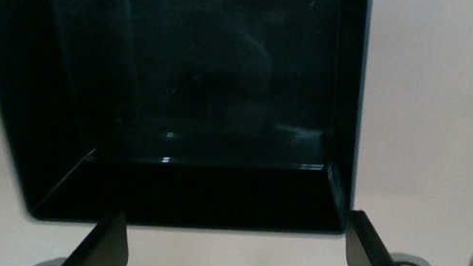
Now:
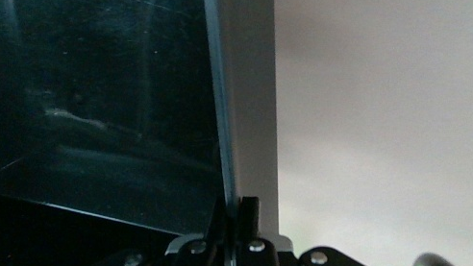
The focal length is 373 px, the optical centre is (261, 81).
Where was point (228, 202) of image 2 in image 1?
on the gripper
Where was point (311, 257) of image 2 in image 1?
on the gripper
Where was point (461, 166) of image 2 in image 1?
[367, 173]
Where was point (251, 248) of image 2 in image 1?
on the gripper
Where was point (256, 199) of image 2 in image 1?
on the gripper
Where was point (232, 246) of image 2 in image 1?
on the gripper
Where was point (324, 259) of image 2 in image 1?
on the gripper
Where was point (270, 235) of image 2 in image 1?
on the gripper
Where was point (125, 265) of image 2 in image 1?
on the gripper
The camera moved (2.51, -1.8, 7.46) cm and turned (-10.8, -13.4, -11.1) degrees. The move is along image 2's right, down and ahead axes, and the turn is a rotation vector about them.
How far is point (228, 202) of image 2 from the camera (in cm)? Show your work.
Match in image 1: it moves with the camera, so can't triangulate
Estimated depth ≈ 14.4 cm
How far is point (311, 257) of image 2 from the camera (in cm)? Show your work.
Match in image 1: it moves with the camera, so can't triangulate
Estimated depth ≈ 10.9 cm
